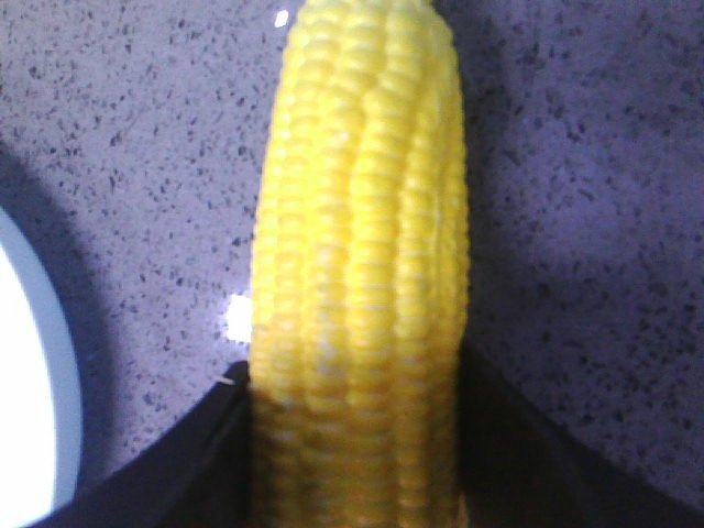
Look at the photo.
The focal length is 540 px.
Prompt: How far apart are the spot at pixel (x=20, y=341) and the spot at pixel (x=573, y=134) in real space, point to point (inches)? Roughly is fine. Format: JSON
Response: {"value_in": 7}

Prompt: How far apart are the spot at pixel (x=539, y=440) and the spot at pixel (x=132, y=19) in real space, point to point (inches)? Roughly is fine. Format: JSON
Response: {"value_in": 6}

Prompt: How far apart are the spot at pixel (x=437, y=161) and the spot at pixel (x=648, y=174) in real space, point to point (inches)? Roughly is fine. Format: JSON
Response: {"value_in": 2}

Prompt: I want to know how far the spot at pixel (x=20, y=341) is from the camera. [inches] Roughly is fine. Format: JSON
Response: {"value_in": 7}

